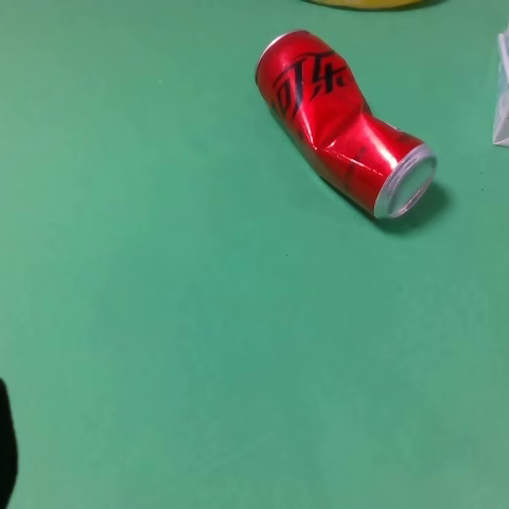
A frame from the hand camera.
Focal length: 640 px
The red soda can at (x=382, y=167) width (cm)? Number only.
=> 5.1
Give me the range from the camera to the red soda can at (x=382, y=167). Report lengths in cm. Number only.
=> 38.0
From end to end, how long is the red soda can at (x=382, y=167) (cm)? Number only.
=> 15.0
